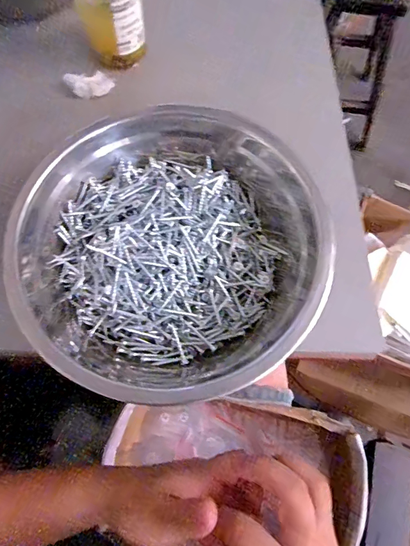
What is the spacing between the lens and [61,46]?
0.50m

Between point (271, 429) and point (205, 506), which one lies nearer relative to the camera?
point (205, 506)

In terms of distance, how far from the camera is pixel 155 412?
446mm

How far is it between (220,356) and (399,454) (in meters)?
0.36

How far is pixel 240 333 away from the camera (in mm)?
314

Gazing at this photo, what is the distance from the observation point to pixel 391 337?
2.018 ft

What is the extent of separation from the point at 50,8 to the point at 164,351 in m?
0.47

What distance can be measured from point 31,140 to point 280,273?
1.438 feet

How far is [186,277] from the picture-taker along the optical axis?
0.32 m

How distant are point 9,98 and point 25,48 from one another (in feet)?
0.23

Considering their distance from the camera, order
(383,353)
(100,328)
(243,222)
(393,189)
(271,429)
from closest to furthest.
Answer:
(100,328)
(243,222)
(271,429)
(383,353)
(393,189)

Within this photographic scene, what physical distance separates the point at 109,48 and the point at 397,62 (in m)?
0.95

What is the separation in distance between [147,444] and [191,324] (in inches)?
7.67

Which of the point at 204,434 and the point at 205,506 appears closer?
the point at 205,506

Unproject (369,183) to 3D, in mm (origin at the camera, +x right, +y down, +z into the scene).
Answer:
(560, -310, 1316)

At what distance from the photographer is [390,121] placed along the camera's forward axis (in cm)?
118.9

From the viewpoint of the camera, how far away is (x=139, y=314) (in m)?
0.30

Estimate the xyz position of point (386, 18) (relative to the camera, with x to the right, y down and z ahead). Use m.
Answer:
(0.473, -0.668, 0.992)

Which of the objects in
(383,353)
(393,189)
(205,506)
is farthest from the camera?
(393,189)

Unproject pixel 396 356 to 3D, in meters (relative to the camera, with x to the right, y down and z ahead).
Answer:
(0.299, 0.130, 0.614)

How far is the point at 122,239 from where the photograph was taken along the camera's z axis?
30.9 cm

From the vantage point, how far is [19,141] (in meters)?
0.53
